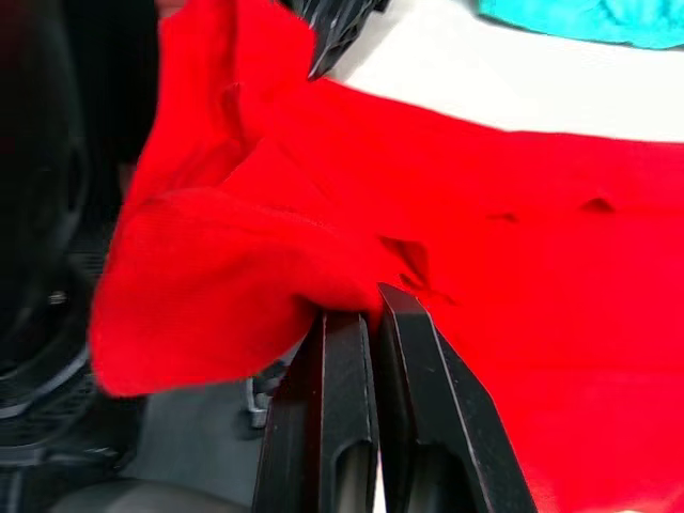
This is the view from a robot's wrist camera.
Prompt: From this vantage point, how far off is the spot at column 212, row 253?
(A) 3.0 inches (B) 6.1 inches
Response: A

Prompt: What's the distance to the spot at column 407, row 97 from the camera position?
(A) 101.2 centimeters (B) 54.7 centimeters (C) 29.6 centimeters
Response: C

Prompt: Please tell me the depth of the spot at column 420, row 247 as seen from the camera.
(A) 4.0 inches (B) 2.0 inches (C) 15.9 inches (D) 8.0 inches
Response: D

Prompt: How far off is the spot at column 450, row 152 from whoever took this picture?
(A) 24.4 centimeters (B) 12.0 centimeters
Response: A

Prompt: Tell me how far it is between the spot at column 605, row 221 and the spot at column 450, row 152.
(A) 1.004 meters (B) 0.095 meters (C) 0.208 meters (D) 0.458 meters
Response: B

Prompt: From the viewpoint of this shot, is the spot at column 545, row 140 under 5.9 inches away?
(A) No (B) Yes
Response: A

